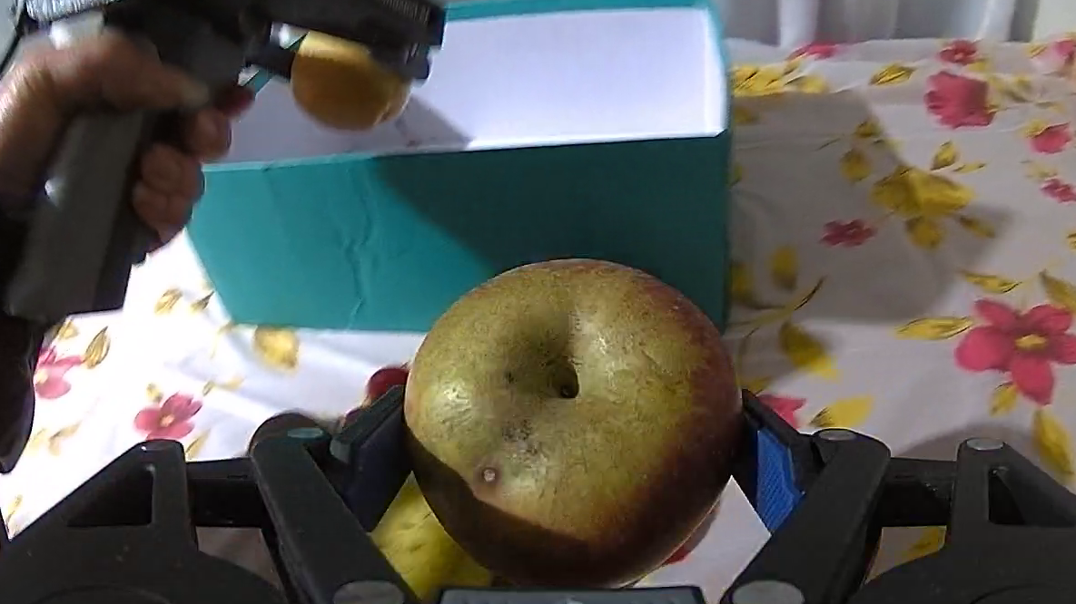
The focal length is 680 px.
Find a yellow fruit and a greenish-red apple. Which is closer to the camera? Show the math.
Yellow fruit: at (415, 545), depth ≈ 19.1 cm
Greenish-red apple: at (574, 418), depth ≈ 10.5 cm
Depths: 10.5 < 19.1
Closer: greenish-red apple
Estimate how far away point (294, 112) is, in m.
0.440
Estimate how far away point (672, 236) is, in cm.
28.8
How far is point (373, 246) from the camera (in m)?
0.309
